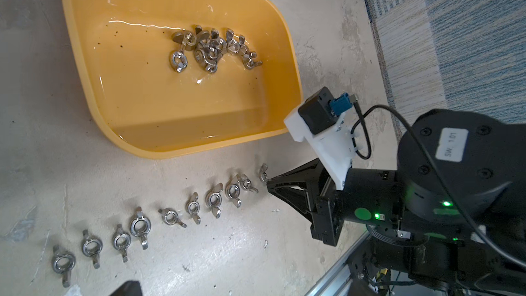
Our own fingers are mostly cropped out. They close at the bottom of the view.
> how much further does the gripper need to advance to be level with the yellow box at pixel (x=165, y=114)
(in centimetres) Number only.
19.1
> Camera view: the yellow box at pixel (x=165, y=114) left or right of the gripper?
left
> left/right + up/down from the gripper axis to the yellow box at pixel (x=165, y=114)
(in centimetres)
left by 9.5, then up by 2.7
